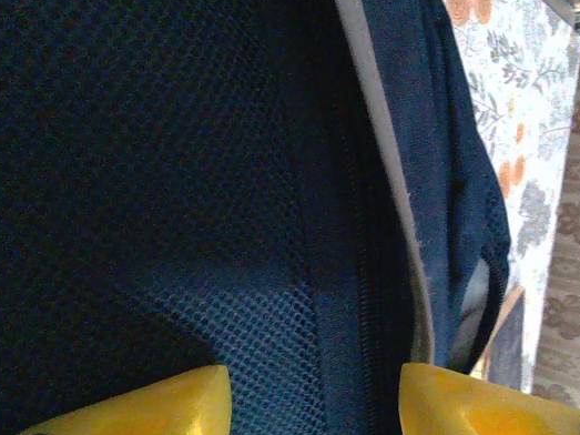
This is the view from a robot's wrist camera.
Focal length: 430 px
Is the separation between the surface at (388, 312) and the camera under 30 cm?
yes
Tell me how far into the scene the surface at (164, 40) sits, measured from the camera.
8.2 cm
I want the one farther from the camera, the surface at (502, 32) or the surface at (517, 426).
the surface at (502, 32)
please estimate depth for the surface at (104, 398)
7.8 cm
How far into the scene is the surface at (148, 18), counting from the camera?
7.9 cm
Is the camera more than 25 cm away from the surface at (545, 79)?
yes
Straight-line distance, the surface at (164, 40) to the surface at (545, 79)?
47.0 cm
